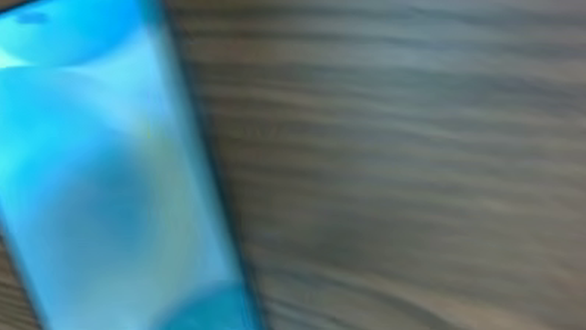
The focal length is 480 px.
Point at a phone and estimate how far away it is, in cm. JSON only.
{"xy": [56, 75], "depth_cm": 14.8}
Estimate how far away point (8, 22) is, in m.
0.145
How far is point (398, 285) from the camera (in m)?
0.167
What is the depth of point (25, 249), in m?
0.165
